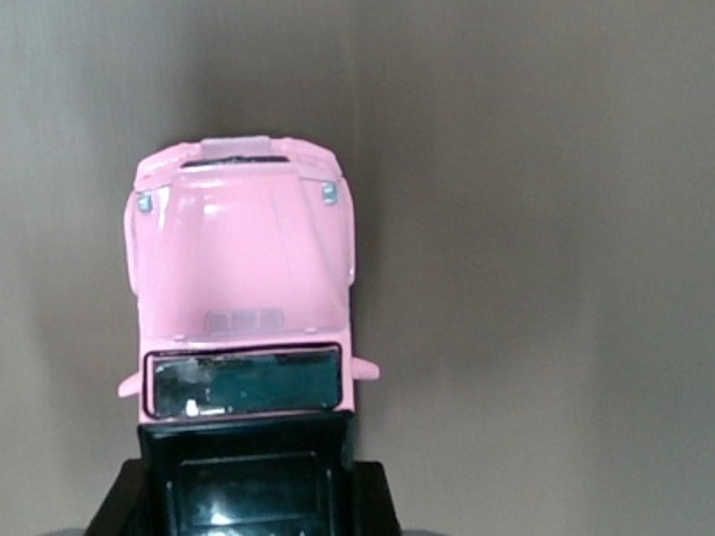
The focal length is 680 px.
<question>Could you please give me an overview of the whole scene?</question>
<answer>A pink toy car with a black roof and dark windshield is seen from above, with its front pointing toward the top of the photo. Black gripper fingers are on either side of its roof at the bottom edge. The rest of the view is a plain grey surface.</answer>
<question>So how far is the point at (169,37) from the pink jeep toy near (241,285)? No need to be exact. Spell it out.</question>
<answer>six centimetres</answer>
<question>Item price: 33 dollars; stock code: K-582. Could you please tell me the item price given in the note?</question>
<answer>The item price is 33 dollars.</answer>
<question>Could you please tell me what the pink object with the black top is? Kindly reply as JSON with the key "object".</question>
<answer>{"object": "toy car"}</answer>
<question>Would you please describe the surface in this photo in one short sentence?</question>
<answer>It is a plain, smooth grey surface.</answer>
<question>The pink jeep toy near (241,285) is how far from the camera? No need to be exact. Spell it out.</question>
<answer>fourteen centimetres</answer>
